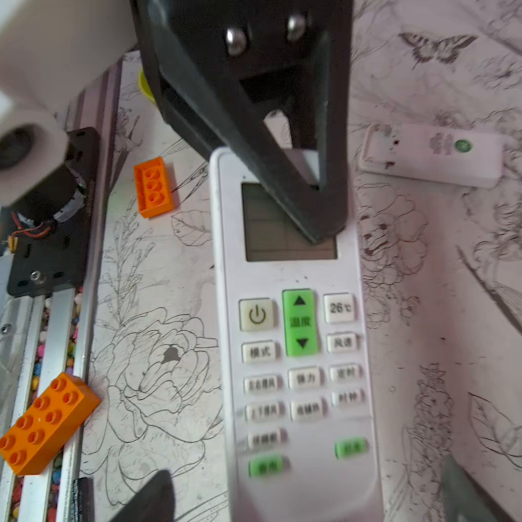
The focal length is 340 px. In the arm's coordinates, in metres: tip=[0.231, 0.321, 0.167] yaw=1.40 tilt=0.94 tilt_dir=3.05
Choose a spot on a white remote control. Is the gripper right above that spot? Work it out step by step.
White remote control: pixel (292, 366)
Where the gripper would land: (311, 487)
Offset right in the image: about -0.005 m
Offset up in the image: about 0.035 m
Image right, in the arm's axes = (cos(yaw), sin(yaw)) = (cos(1.40), sin(1.40)) = (0.170, 0.985)
Image up, in the arm's axes = (-sin(yaw), cos(yaw)) = (-0.985, 0.170)
Move = offset right * image right + offset up * image up = -0.005 * (0.170, 0.985) + 0.035 * (-0.985, 0.170) = (-0.035, 0.001) m
Target = tip + move = (0.231, 0.321) + (-0.035, 0.001) = (0.196, 0.322) m
Distance to move = sqrt((-0.035)^2 + 0.001^2) = 0.035 m
Lined up (within 0.02 m)? 0.035 >= 0.02, so no
